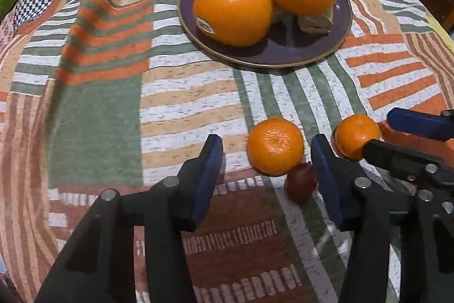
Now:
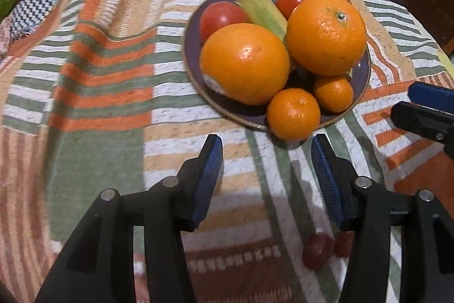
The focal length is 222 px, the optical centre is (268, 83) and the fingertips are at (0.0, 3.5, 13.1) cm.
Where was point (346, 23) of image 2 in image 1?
out of view
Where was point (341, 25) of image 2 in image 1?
out of view
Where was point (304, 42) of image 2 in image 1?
out of view
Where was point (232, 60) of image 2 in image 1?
[219, 2]
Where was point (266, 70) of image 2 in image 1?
[251, 10]
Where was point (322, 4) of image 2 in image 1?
out of view
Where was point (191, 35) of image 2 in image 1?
out of view
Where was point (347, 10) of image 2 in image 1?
out of view
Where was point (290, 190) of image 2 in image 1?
[273, 120]
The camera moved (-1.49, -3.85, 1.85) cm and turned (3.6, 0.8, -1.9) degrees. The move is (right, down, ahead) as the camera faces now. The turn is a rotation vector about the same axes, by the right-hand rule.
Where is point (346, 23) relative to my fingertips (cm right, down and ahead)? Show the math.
Match in image 1: out of view, so can't triangulate
Depth ≈ 14.8 cm
Right of the camera ≈ 5.6 cm
Down from the camera ≈ -4.2 cm
Offset = (right, down, depth) − fingertips = (5.6, -4.2, 14.8) − (0.0, 3.5, 13.1) = (5.6, -7.7, 1.7) cm
Would the fingertips close on that exact spot? no
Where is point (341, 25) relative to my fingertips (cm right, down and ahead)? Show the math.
Match in image 1: out of view, so can't triangulate
Depth ≈ 14.6 cm
Right of the camera ≈ 5.1 cm
Down from the camera ≈ -4.1 cm
Offset = (right, down, depth) − fingertips = (5.1, -4.1, 14.6) − (0.0, 3.5, 13.1) = (5.1, -7.6, 1.5) cm
Would the fingertips close on that exact spot? no
